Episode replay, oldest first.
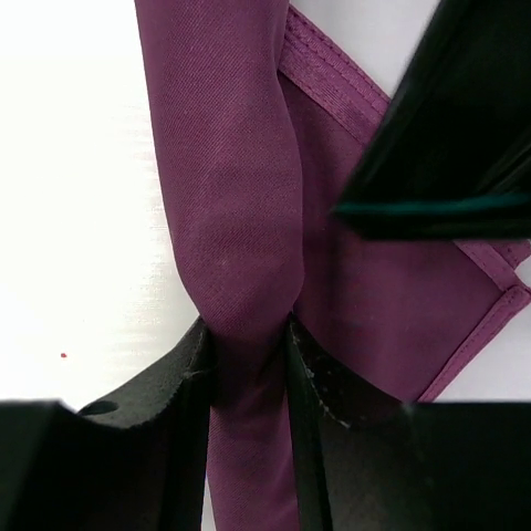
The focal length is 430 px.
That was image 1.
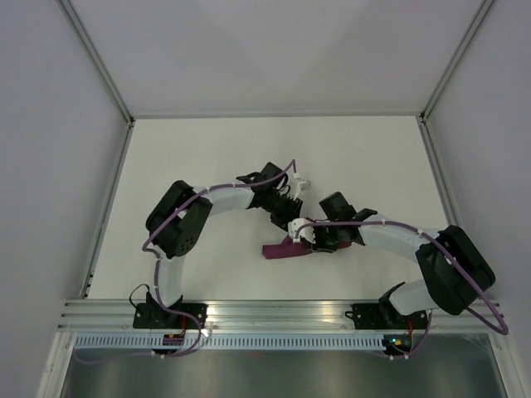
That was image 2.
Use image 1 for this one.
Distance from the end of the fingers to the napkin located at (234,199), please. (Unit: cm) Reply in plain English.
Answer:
roughly 5 centimeters
